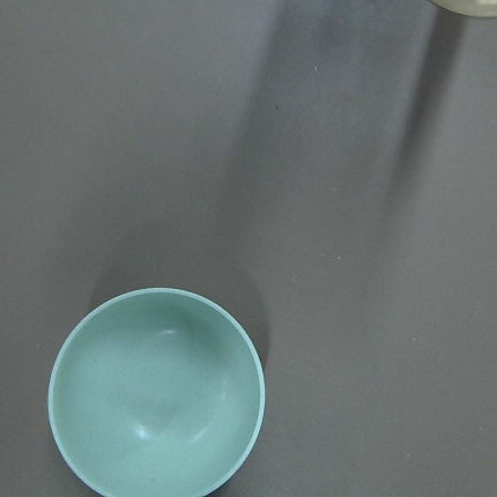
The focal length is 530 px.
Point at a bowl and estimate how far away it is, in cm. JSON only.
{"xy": [157, 380], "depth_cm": 38.2}
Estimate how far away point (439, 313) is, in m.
0.403
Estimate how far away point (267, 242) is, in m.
0.403
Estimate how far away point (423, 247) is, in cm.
40.8
